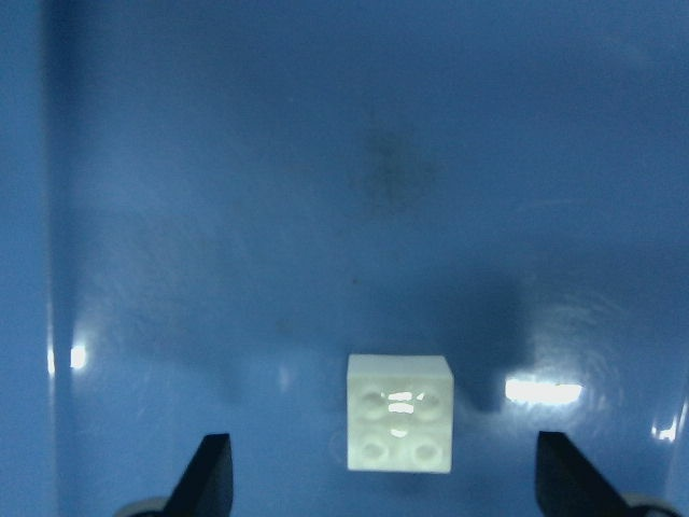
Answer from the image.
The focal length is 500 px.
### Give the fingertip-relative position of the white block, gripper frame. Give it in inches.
0.1 in to the right / 0.7 in up / 0.2 in back

